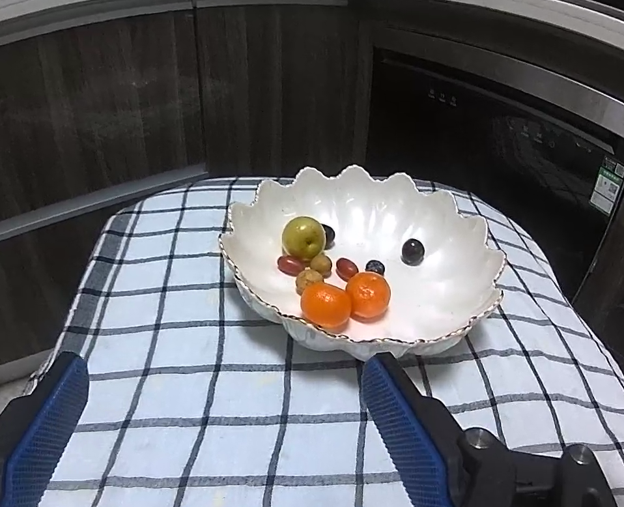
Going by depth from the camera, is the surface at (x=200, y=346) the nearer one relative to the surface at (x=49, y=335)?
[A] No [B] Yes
[B]
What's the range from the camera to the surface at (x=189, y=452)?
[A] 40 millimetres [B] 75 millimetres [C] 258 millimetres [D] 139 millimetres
[C]
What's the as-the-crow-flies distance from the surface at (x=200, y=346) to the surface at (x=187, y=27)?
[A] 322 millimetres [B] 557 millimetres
[B]
